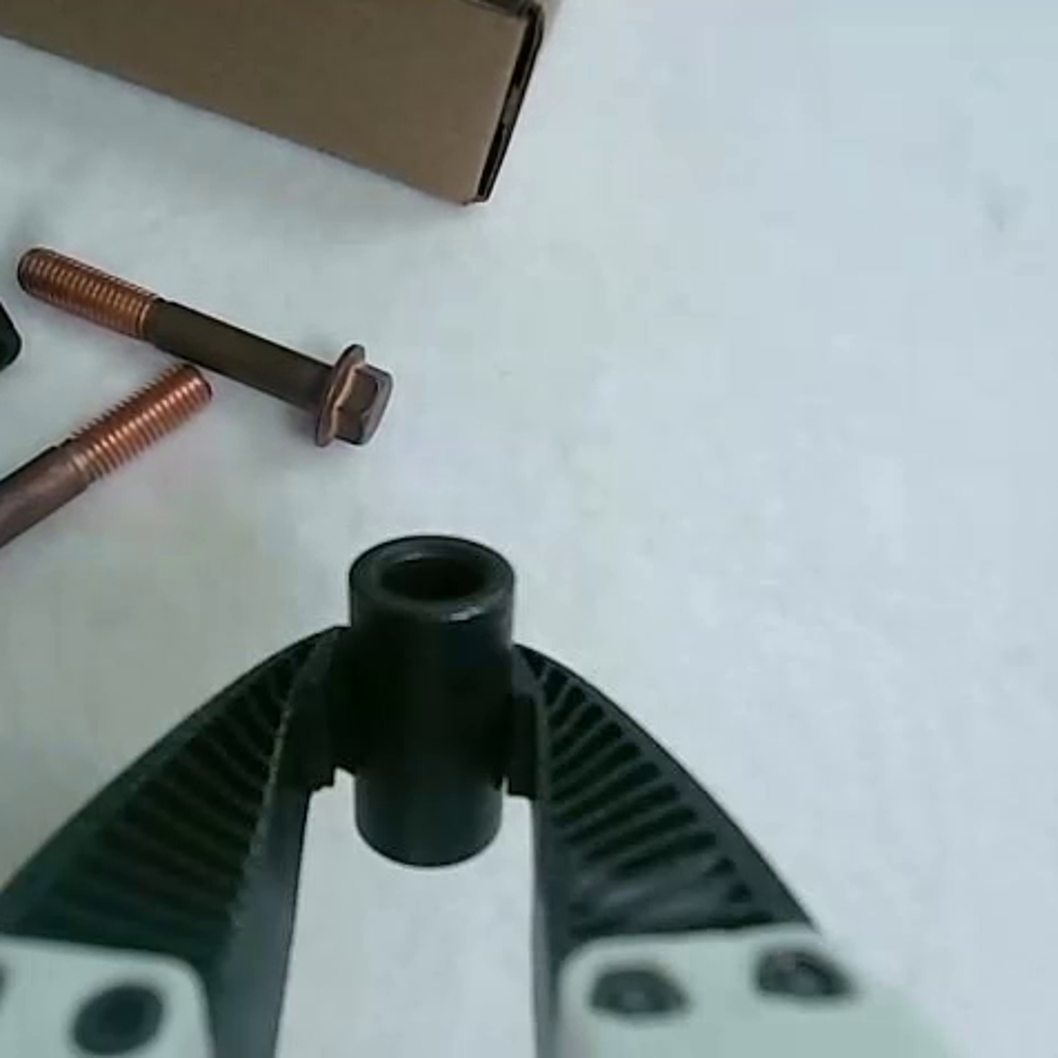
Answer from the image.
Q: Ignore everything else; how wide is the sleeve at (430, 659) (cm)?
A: 2.2 cm.
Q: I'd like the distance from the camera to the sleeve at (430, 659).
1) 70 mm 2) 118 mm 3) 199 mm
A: 2
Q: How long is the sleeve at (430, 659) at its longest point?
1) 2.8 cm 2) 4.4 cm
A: 2
